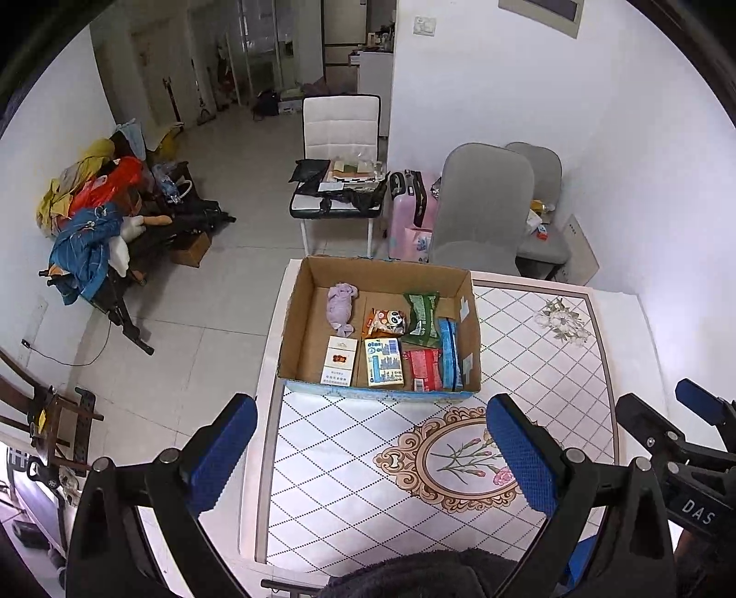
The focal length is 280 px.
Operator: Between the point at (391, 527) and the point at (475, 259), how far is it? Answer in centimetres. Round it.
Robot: 100 cm
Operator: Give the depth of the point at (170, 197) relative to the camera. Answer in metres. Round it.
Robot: 1.48 m
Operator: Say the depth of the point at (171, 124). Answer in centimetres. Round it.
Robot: 224 cm
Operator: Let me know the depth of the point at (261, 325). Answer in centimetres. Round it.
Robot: 140 cm
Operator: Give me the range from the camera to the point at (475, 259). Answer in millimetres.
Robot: 1085 mm
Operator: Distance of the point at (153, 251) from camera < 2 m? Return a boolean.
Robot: true
